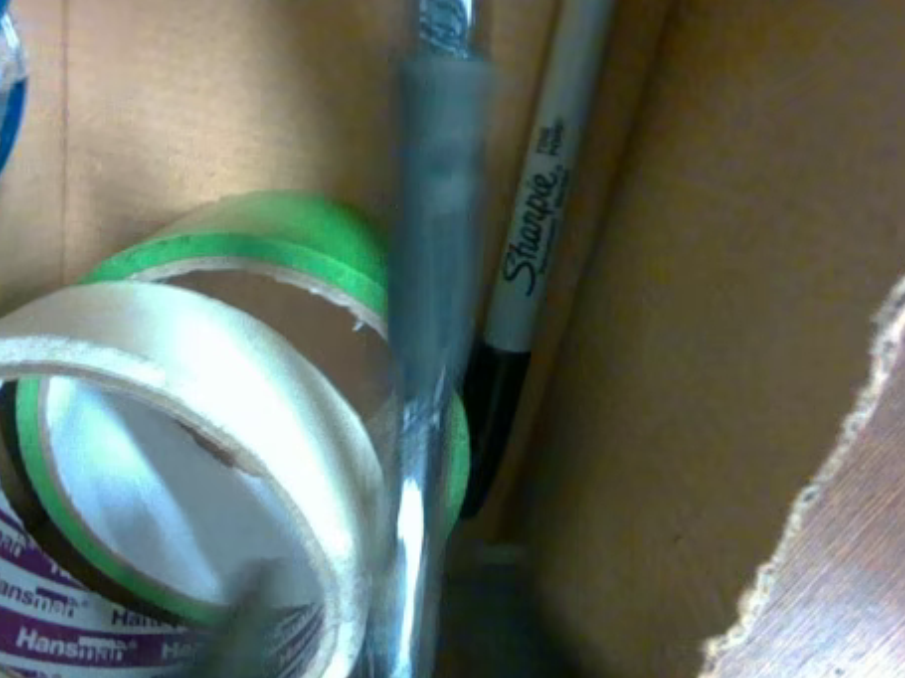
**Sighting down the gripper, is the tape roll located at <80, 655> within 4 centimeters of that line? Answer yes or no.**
No.

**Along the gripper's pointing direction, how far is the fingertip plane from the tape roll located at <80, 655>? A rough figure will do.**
2 centimeters.

